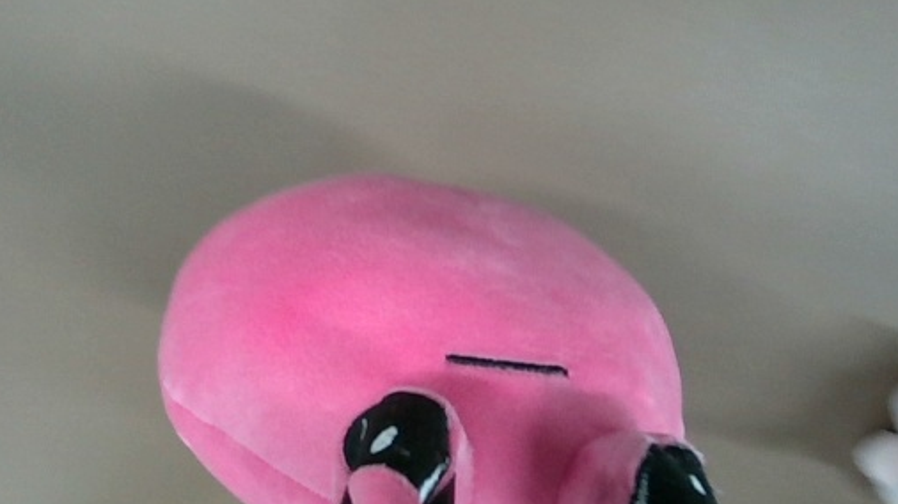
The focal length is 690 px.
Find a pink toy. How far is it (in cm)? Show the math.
Position in the image: (377, 338)
Opposite edges: (187, 443), (681, 402)
Apparent size = √((681 − 187)² + (443 − 402)²) = 496 px
Physical size ≈ 14.1 cm
Depth = focal length × physical size / apparent size = 690 × 14.1 / 496 = 19.6 cm
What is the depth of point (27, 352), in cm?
48.0
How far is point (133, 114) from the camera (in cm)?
42.7
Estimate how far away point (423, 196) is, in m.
0.216
